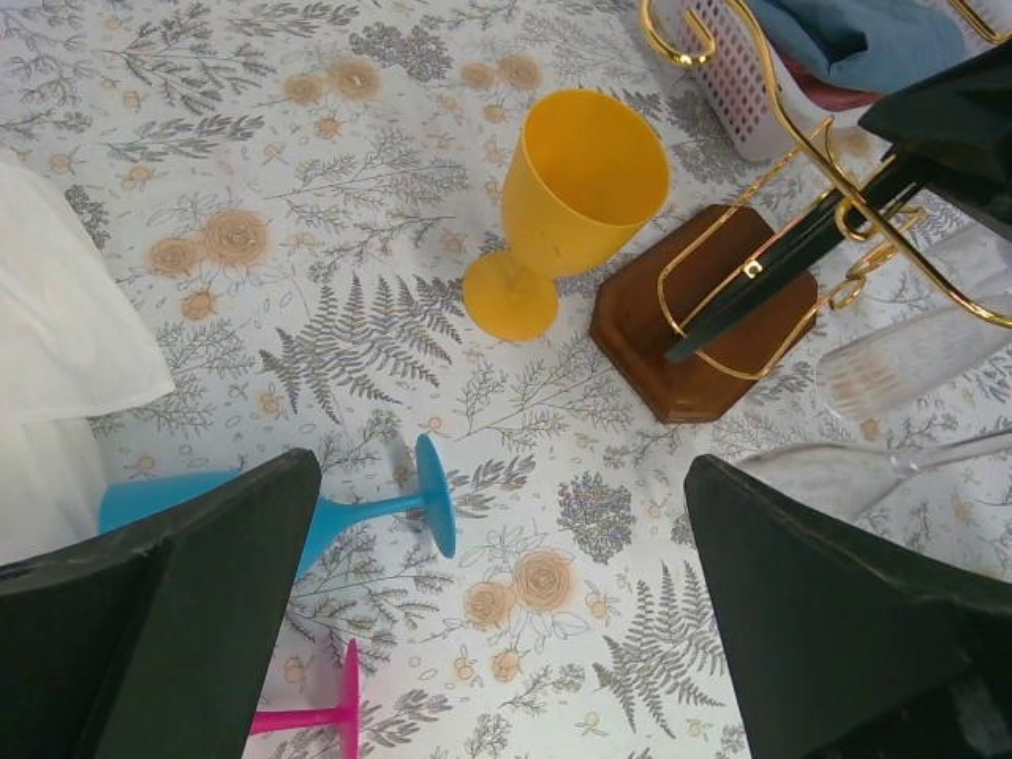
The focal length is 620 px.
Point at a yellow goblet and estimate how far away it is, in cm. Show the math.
Position in the image: (589, 177)
Endpoints: (502, 197), (623, 244)
Apparent span = sqrt((623 - 502)^2 + (244 - 197)^2) = 130 px
Physical span: about 7.1 cm
Depth = focal length * physical span / apparent span = 620 * 7.1 / 130 = 33.9 cm
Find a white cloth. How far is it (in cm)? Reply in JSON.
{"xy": [79, 354], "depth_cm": 35.5}
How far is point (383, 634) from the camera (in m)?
0.369
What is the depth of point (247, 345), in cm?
40.1
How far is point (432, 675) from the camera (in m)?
0.370
